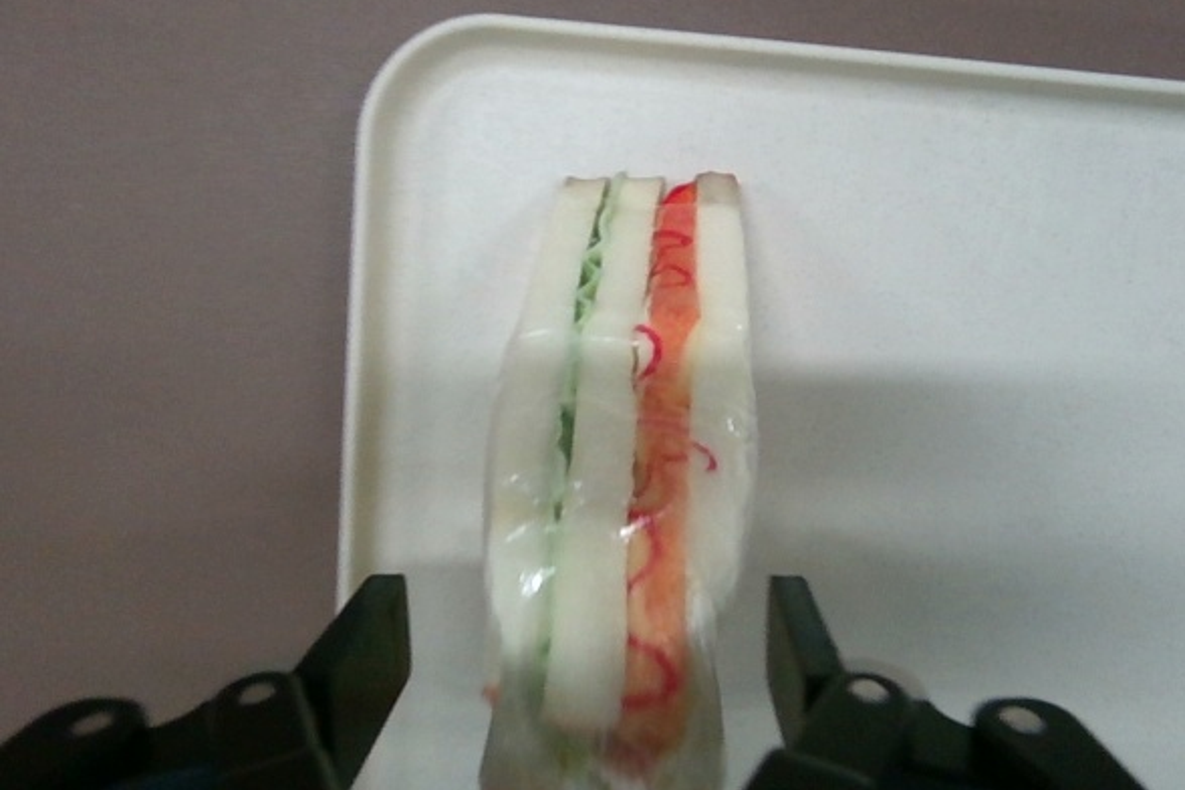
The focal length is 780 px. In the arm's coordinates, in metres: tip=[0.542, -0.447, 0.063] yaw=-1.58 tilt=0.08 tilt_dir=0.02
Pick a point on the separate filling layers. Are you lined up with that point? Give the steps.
Separate filling layers: pixel (657, 442)
Going straight down, the gripper lands at: (592, 601)
Error right in the picture ≈ 0.014 m
Error up in the picture ≈ 0.035 m
Picture right, in the arm's axes = (cos(yaw), sin(yaw)) = (cos(-1.58), sin(-1.58)) = (-0.009, -1.000)
Picture up, in the arm's axes = (-sin(yaw), cos(yaw)) = (1.000, -0.009)
Move = error right × picture right + error up × picture up = 0.014 × (-0.009, -1.000) + 0.035 × (1.000, -0.009) = (0.035, -0.014) m
New position = tip + move = (0.542, -0.447) + (0.035, -0.014) = (0.577, -0.461) m
Distance to move = √(0.035² + (-0.014)²) = 0.038 m
Lined up (within 0.02 m)? 0.038 ≥ 0.02, so no
